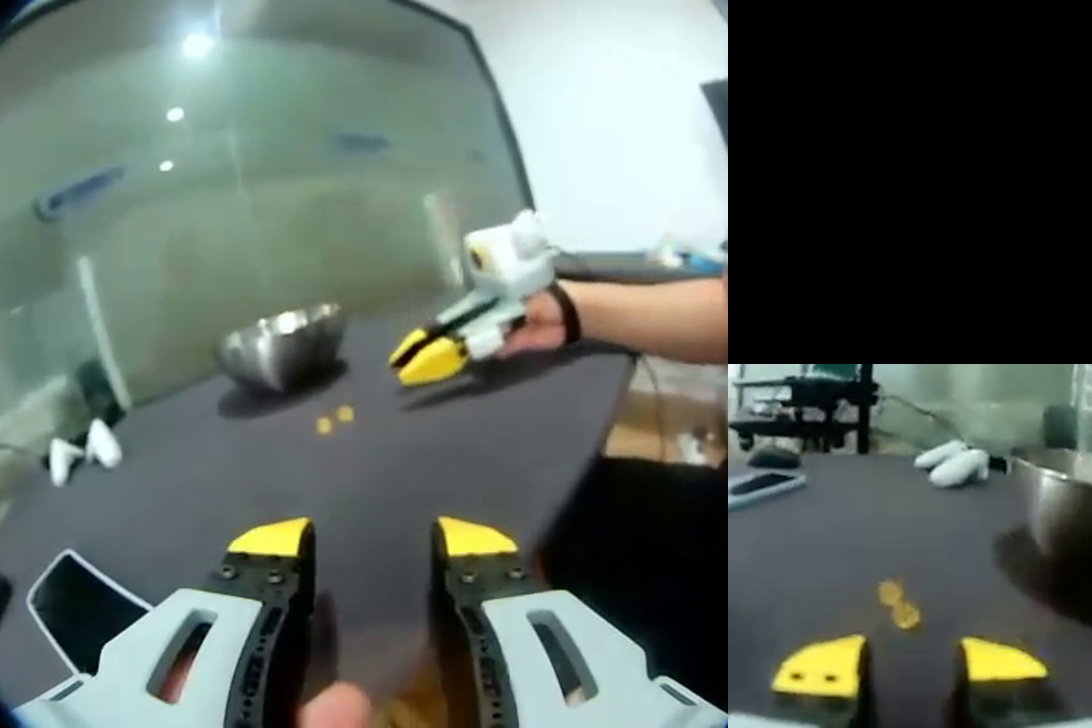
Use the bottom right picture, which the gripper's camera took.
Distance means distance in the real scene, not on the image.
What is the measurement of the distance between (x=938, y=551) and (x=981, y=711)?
8.90 inches

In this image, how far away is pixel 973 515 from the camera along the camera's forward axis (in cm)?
39.5

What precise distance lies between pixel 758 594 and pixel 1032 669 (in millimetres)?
178

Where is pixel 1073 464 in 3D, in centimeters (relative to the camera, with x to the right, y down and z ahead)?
(16.0, -7.4, 30.4)

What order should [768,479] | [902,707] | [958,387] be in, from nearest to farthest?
[902,707] < [768,479] < [958,387]

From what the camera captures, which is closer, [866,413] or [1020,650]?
[1020,650]

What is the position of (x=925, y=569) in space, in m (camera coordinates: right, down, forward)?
(0.012, 0.018, 0.266)

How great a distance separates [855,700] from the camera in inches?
3.00

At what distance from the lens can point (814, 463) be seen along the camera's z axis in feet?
1.960

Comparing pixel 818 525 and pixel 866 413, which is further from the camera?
pixel 866 413

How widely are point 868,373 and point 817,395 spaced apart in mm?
154

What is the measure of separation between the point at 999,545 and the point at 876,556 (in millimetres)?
118

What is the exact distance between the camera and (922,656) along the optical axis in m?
0.176

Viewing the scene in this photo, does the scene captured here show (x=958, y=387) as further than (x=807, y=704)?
Yes

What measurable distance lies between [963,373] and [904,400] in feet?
1.347

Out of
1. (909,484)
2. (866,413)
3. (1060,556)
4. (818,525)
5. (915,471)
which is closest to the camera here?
(1060,556)

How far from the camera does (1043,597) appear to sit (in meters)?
0.234

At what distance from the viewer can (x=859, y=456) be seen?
0.689 metres

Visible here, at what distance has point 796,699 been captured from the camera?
2.95 inches

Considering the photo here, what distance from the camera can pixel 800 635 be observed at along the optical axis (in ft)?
0.594

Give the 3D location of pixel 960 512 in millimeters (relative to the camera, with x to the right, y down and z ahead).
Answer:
(59, -39, 401)

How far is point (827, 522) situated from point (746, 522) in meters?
0.082

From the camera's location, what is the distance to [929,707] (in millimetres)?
144
